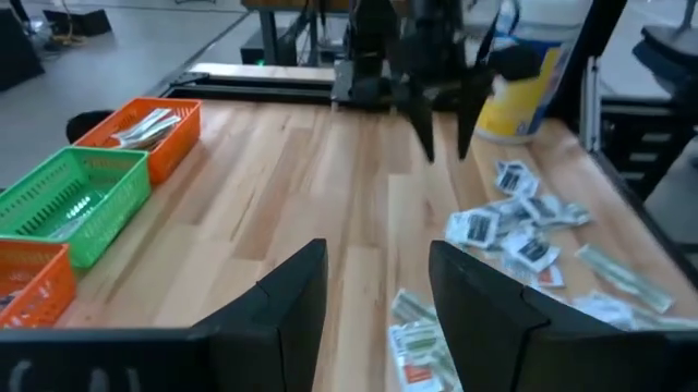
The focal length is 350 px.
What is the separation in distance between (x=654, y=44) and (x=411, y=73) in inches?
99.47

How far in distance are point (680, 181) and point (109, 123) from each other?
2.218m

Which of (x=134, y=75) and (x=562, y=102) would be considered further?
(x=134, y=75)

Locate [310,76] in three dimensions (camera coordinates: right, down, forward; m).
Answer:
(-0.088, -0.263, 0.758)

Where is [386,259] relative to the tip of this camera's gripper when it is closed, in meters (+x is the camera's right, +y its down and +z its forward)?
(0.028, 0.047, 0.273)

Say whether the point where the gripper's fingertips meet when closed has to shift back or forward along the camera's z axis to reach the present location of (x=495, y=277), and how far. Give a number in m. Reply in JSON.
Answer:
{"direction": "back", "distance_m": 0.030}

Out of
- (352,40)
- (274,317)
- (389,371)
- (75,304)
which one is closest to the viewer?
(274,317)

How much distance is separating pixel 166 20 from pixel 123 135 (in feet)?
14.523

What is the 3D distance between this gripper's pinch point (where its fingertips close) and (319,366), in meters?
0.223

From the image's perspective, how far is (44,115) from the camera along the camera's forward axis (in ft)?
7.655

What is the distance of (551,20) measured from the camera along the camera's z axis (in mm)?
446

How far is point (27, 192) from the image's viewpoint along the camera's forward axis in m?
0.387

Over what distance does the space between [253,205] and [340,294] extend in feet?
0.566

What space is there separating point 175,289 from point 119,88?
2940mm

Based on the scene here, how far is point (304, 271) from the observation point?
0.081 m

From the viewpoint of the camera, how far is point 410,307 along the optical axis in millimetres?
335

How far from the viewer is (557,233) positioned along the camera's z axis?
415 mm

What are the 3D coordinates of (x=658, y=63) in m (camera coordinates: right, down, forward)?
(1.782, -0.786, 2.028)

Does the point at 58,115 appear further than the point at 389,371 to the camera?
Yes

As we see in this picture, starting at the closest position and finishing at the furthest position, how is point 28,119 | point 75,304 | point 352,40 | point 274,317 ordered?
point 274,317, point 75,304, point 352,40, point 28,119

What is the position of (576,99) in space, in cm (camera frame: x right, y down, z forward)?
(38.9, -17.2, 60.4)

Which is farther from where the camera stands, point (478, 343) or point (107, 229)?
point (107, 229)

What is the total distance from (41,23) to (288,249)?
441.8cm

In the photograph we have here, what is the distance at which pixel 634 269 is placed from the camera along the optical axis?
37.5 cm

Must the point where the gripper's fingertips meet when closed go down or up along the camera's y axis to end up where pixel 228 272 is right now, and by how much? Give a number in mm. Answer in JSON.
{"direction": "down", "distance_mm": 58}

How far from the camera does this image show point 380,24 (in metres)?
0.560

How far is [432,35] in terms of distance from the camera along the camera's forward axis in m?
0.309
